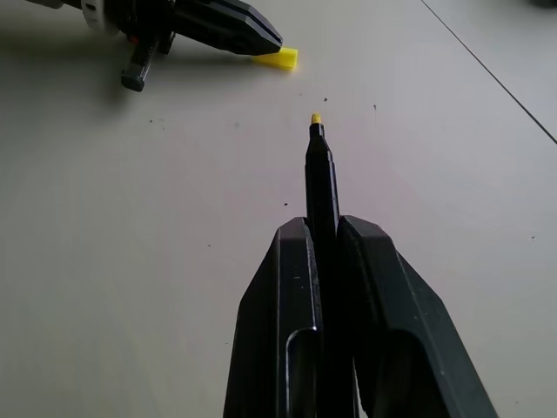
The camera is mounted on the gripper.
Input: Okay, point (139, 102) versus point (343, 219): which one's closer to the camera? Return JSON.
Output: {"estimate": "point (343, 219)"}
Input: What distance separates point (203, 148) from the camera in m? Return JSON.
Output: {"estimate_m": 0.208}
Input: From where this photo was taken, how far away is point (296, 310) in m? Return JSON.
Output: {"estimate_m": 0.060}
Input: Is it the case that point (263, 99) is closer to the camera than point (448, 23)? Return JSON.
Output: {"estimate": true}
